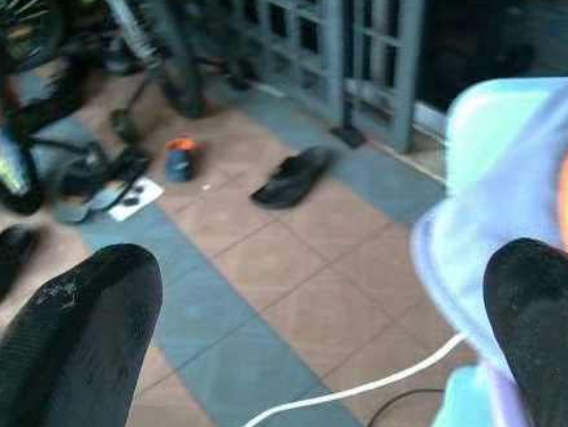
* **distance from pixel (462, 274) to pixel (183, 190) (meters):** 1.037
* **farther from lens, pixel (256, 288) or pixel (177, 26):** pixel (177, 26)
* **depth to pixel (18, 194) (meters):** 1.161
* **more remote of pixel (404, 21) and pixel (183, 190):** pixel (183, 190)
